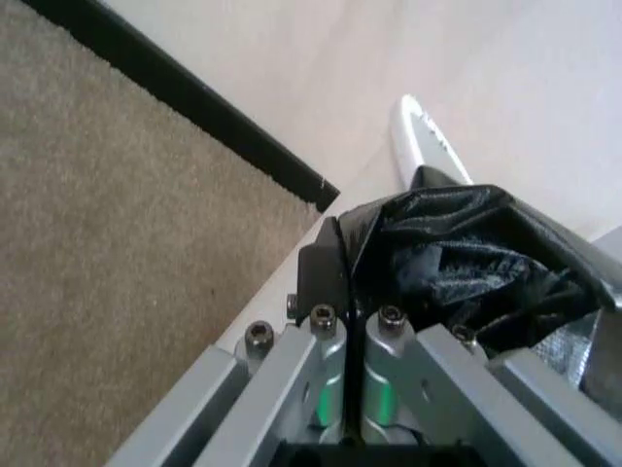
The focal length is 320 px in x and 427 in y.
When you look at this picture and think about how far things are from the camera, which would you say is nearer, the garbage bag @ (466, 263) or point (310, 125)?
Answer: The garbage bag @ (466, 263).
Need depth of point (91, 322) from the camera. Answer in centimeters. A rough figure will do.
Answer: 28 centimeters.
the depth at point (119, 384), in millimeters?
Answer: 274 millimeters.
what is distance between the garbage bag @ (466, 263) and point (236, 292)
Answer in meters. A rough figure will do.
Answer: 0.33 meters.
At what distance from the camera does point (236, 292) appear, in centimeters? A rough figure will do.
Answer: 41 centimeters.
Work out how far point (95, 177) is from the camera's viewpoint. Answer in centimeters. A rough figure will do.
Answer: 33 centimeters.
